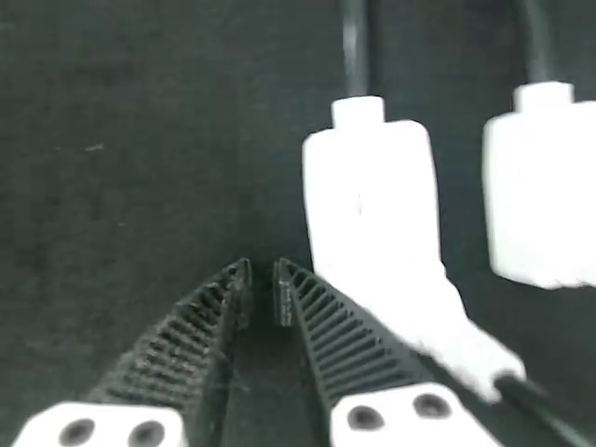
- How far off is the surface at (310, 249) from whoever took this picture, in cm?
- about 14.1 cm
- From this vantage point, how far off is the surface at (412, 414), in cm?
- about 7.5 cm
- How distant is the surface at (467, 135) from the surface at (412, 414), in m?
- about 0.099 m
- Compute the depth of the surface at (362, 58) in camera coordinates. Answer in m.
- about 0.137 m
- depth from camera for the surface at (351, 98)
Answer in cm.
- about 13.6 cm
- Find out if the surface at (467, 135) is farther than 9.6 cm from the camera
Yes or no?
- yes
